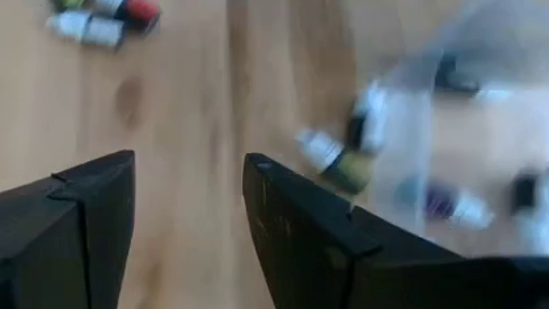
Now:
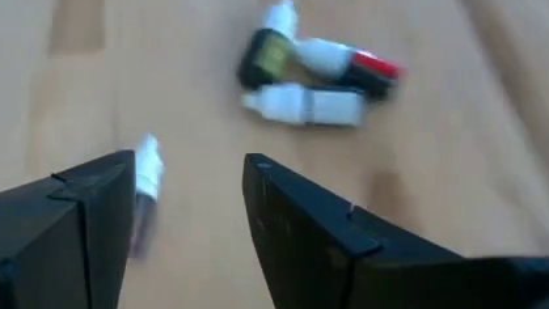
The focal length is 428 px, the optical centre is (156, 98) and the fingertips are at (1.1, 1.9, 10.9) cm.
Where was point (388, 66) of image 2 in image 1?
[149, 9]
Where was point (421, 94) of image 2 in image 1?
[172, 32]
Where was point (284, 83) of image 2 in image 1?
[78, 12]
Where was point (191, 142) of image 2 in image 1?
[10, 44]
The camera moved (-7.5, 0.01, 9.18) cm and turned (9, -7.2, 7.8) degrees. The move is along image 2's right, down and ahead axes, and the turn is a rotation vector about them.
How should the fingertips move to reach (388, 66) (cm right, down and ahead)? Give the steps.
Match in image 1: (149, 9)
Lens distortion: small
Without the rotation = (149, 9) rotated by (-9, 7.2, -7.8) degrees = (195, 75)
Shift in x = 195 - 388 = -193 px
Pixels from centre = 195 - 156 = 39 px
Depth = (focal length · move right - pixels from centre · move ahead) / shift = (428 · (-7.5) - 39 · 9.18) / (-193) = (-3210 - 358.02) / (-193) = -3568.02 / (-193) = 18.5 cm
Right of the camera = (x - centre x) · depth / focal length = (388 - 156) · 18.5 / 428 = 10.0 cm
Down from the camera = (y - centre y) · depth / focal length = (66 - 98) · 18.5 / 428 = -1.4 cm
From the fingertips = (right, down, depth) - fingertips = (10.0, -1.4, 18.5) - (1.1, 1.9, 10.9) = (8.9, -3.3, 7.6) cm
Between the fingers? no
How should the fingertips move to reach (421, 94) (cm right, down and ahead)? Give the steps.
Match in image 1: (172, 32)
Lens distortion: small
Without the rotation = (172, 32) rotated by (-9, 7.2, -7.8) degrees = (221, 94)
Shift in x = 221 - 421 = -200 px
Pixels from centre = 221 - 156 = 65 px
Depth = (focal length · move right - pixels from centre · move ahead) / shift = (428 · (-7.5) - 65 · 9.18) / (-200) = (-3210 - 596.7) / (-200) = -3806.7 / (-200) = 19.0 cm
Right of the camera = (x - centre x) · depth / focal length = (421 - 156) · 19.0 / 428 = 11.8 cm
Down from the camera = (y - centre y) · depth / focal length = (94 - 98) · 19.0 / 428 = -0.2 cm
From the fingertips = (right, down, depth) - fingertips = (11.8, -0.2, 19.0) - (1.1, 1.9, 10.9) = (10.7, -2.1, 8.1) cm
Between the fingers? no
